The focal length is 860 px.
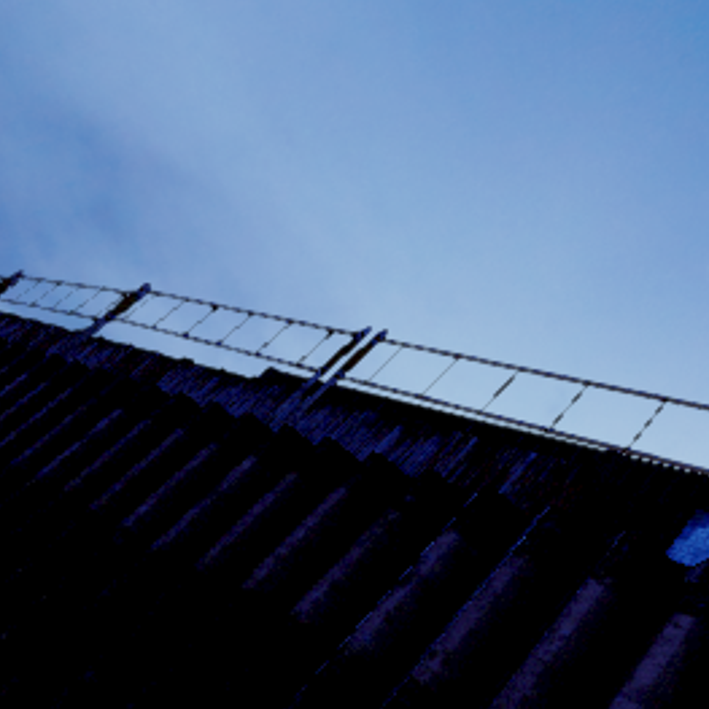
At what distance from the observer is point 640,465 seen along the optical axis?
8.04m

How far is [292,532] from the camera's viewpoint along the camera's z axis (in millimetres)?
5370

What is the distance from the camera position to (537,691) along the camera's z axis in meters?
3.64

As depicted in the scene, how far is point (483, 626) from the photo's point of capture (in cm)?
410

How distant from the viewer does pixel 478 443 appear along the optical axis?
9.44 metres

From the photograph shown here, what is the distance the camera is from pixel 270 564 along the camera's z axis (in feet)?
17.1

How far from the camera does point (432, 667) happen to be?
4.00 m
